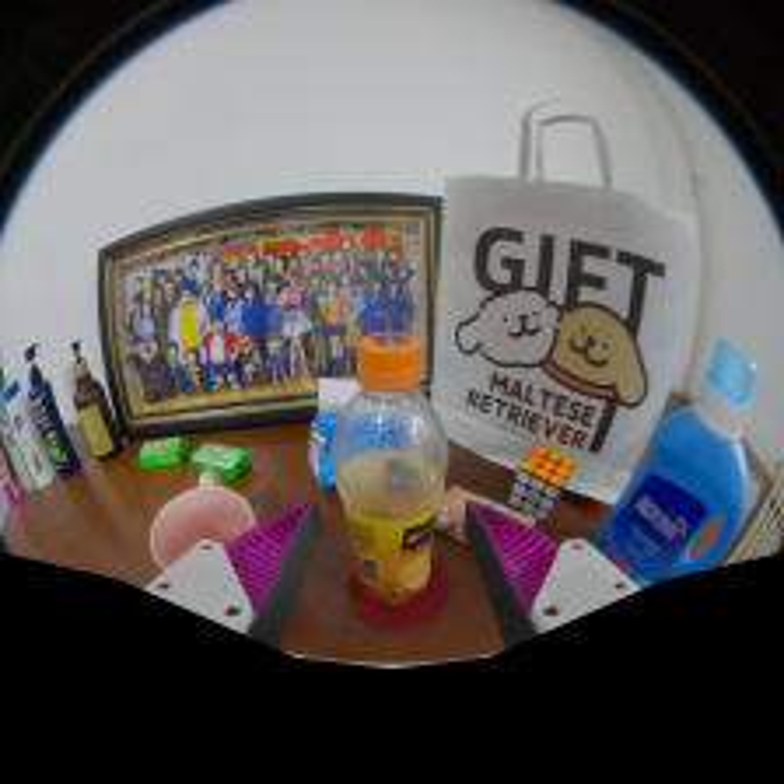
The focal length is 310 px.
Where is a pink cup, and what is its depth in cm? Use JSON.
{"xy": [208, 509], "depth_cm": 20.3}
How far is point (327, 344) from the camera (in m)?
0.464
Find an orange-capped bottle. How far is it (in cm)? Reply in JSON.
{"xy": [390, 446], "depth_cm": 14.8}
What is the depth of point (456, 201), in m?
0.309
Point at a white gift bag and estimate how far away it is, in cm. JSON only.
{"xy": [568, 313], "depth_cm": 27.0}
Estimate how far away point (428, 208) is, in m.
0.425
